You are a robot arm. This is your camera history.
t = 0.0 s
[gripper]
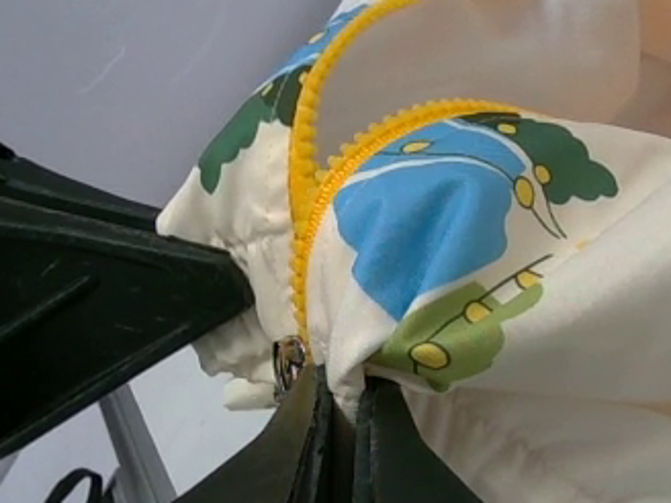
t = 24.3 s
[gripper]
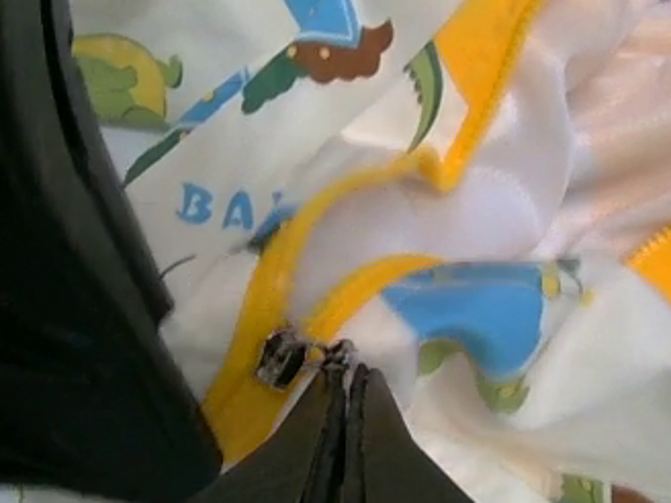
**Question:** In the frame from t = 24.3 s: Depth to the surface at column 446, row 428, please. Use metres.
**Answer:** 0.192

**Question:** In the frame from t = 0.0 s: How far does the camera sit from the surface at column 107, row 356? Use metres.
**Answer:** 0.190

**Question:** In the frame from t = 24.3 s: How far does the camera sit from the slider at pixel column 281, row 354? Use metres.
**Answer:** 0.146

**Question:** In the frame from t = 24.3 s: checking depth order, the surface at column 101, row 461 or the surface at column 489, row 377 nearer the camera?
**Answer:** surface at column 101, row 461

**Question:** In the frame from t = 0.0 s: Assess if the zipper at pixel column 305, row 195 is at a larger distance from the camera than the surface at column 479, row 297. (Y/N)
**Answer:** Y

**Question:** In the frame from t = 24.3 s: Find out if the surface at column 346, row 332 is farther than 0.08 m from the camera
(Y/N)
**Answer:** Y

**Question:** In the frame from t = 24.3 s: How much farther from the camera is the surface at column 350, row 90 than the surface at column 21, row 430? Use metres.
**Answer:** 0.155

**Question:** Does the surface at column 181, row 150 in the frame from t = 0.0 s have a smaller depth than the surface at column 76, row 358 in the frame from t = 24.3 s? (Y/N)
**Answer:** N

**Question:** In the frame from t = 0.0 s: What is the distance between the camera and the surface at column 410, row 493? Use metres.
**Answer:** 0.086

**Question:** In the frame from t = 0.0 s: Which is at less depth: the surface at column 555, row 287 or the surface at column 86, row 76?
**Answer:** surface at column 555, row 287

